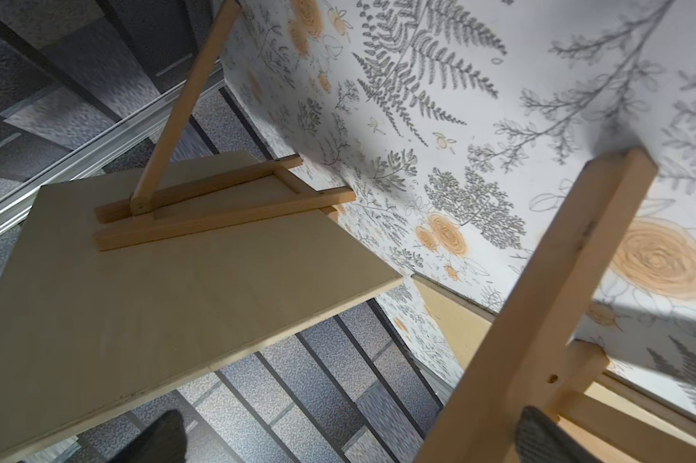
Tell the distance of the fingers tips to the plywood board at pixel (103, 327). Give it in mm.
approximately 225 mm

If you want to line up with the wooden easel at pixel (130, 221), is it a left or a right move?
left

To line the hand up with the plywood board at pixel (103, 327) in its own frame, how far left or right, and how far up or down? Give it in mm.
left: 176 mm; down: 72 mm

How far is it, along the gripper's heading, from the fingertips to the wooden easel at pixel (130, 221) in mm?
approximately 264 mm

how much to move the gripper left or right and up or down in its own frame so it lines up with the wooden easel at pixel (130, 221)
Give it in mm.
left: 238 mm; down: 60 mm

